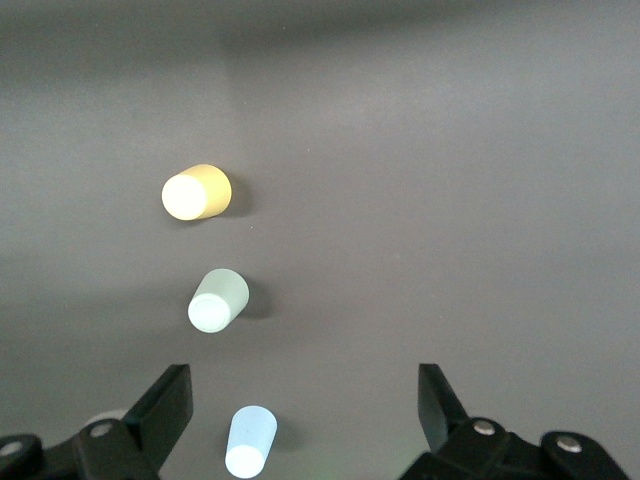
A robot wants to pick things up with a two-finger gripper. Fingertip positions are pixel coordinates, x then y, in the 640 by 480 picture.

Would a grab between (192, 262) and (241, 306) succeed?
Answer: No

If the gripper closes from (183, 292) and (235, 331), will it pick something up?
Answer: Yes

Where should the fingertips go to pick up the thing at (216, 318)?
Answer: [[190, 287], [241, 318]]

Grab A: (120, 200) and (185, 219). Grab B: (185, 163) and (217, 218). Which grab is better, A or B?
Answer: B

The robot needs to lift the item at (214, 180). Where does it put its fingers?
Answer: [[184, 165], [207, 224]]

